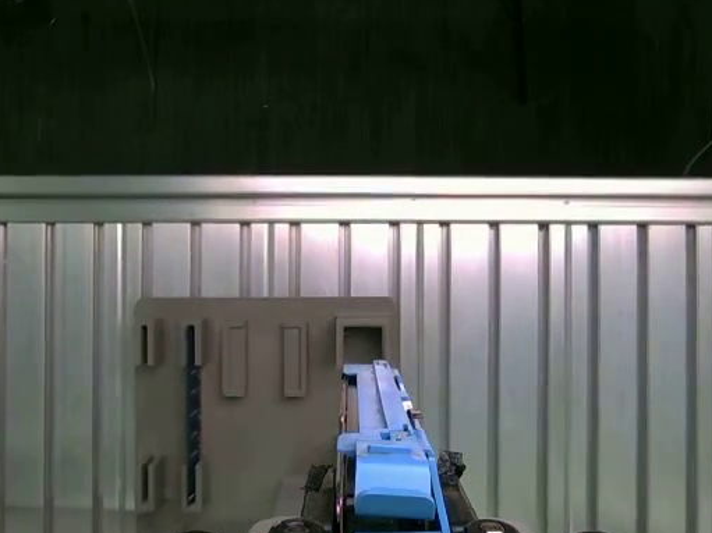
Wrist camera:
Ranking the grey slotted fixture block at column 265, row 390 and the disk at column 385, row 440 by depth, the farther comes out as the grey slotted fixture block.
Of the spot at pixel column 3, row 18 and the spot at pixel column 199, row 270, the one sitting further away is the spot at pixel column 3, row 18.
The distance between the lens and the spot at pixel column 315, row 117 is 125.9 centimeters.
